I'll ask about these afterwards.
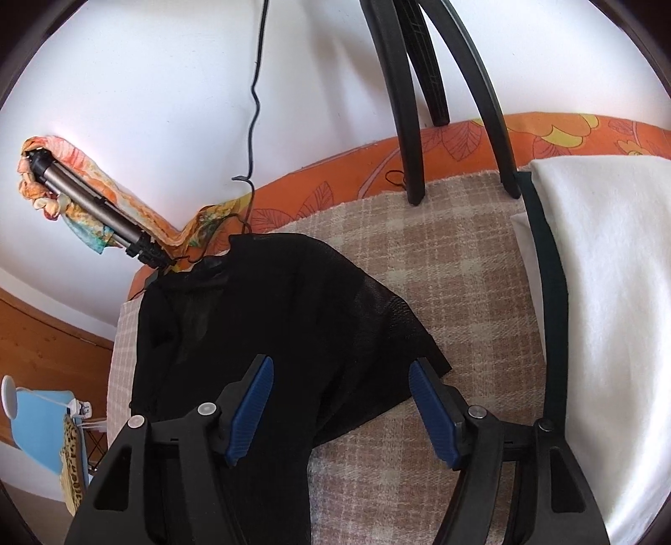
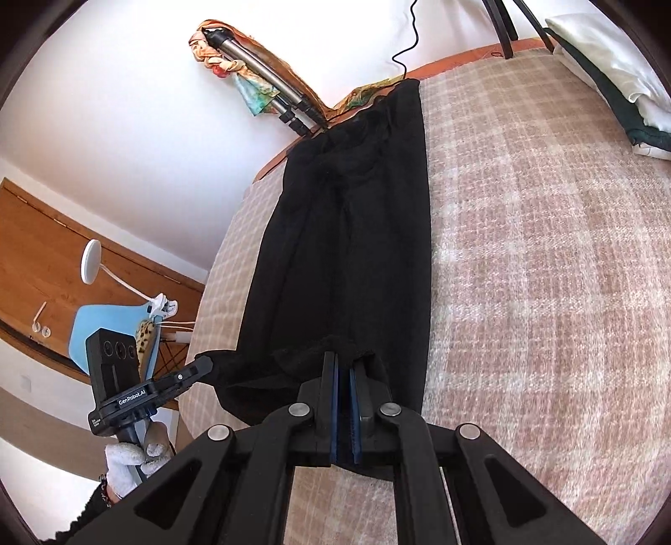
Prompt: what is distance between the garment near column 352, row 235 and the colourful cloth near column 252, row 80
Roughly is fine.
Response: About 39 cm

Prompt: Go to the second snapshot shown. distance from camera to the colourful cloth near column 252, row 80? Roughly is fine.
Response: About 33 cm

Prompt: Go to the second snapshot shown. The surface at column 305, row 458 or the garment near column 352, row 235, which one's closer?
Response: The surface at column 305, row 458

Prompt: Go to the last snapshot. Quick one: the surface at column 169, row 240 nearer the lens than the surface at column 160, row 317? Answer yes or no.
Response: No

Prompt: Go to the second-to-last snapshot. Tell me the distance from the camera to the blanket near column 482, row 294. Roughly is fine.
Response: About 12 cm

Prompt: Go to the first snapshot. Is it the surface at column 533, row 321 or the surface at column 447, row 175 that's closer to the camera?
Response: The surface at column 533, row 321

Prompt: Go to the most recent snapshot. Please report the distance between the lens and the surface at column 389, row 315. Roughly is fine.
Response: About 16 cm

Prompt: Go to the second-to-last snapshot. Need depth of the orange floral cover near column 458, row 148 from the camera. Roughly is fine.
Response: About 17 cm

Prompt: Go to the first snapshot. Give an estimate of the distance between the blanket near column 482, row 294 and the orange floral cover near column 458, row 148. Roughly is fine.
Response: About 13 cm

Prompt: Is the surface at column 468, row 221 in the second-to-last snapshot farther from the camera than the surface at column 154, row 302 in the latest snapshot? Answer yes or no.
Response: No

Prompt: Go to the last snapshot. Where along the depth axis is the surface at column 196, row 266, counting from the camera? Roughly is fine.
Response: About 156 cm

